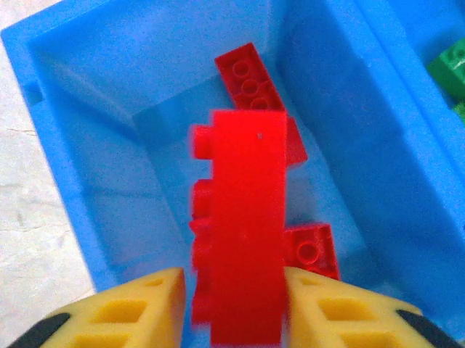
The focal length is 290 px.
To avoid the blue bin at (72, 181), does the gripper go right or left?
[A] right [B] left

A

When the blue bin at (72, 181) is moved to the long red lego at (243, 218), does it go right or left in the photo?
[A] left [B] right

B

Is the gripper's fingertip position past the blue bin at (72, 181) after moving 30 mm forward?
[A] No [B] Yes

A

